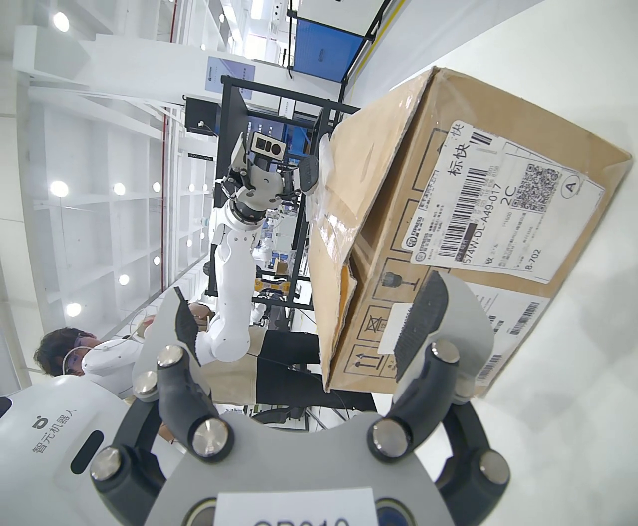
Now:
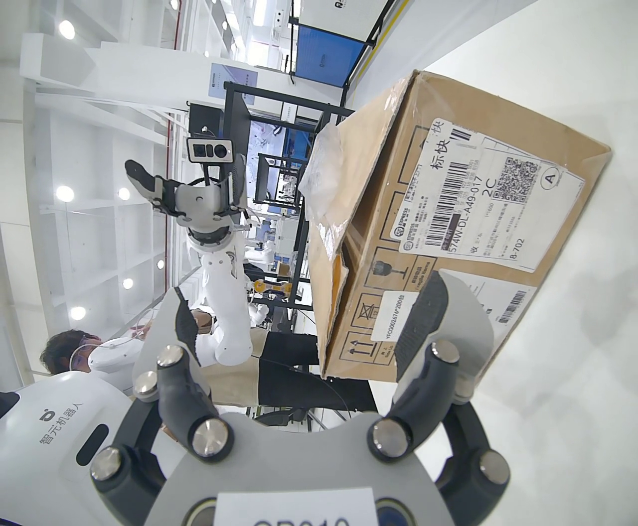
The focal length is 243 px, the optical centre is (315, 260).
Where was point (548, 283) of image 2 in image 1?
[562, 294]
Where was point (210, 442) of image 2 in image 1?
on the gripper
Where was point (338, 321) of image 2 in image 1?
[344, 334]
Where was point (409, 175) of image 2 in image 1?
[424, 181]
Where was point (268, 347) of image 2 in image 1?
[266, 346]
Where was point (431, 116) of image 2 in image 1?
[450, 118]
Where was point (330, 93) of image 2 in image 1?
[329, 88]
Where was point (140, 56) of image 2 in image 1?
[135, 49]
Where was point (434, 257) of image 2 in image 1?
[448, 268]
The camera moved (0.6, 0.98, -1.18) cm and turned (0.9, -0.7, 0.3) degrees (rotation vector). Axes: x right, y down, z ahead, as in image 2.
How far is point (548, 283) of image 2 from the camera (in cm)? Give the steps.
Same point in image 1: (562, 294)
Lens distortion: too large to triangulate
Estimated depth ≈ 18.9 cm
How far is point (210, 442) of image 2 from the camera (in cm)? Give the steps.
Same point in image 1: it moves with the camera, so can't triangulate
Estimated depth ≈ 5.4 cm
